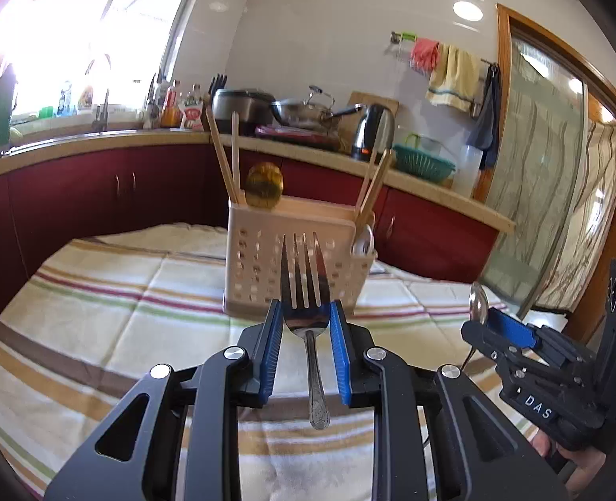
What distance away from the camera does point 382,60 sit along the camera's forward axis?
37.74 inches

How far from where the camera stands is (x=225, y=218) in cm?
95.0

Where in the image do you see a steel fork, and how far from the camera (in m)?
[307,305], 0.124 m

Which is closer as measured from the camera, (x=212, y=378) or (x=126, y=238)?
(x=212, y=378)

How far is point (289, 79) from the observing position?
1.193 meters

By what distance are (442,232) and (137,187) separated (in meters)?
0.968

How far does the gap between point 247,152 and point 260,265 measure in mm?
684

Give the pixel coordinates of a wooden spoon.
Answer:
[264,185]

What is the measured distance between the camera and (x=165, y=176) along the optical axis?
2.398 ft

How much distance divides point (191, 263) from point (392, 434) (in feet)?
1.288

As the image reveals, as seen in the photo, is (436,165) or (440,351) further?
(436,165)

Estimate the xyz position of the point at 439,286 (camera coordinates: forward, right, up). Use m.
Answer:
(0.493, 0.297, -0.083)

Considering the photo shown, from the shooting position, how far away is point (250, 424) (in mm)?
173

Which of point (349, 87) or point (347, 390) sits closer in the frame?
point (347, 390)

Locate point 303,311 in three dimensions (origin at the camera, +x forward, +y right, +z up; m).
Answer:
(0.121, -0.002, -0.031)

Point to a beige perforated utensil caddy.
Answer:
(291,257)

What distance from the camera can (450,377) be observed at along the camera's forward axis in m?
0.061

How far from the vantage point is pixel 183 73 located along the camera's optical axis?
105.2 centimetres

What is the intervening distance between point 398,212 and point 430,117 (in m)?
0.717

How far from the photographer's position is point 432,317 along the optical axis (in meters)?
0.378
